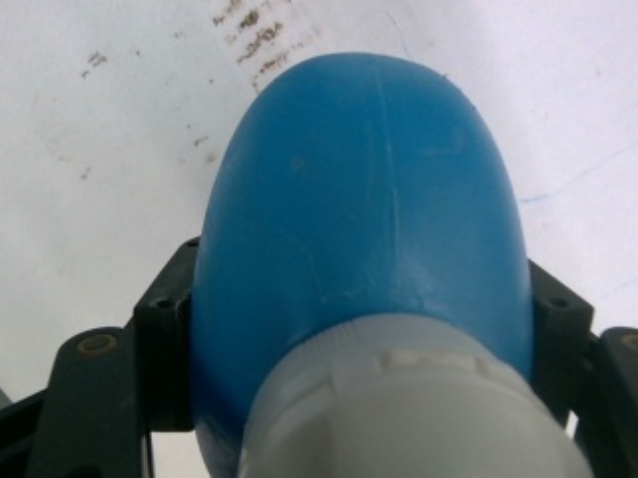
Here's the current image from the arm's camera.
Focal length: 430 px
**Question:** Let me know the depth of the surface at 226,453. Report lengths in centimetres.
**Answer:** approx. 7.6 cm

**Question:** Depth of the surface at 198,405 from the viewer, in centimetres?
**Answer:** approx. 7.9 cm

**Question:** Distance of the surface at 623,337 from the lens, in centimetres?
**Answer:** approx. 7.7 cm

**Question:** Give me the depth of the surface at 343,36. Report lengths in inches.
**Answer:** approx. 8.6 in

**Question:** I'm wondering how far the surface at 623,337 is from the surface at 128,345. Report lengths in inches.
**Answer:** approx. 3.4 in

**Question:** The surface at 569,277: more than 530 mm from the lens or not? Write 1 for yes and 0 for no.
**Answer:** 0

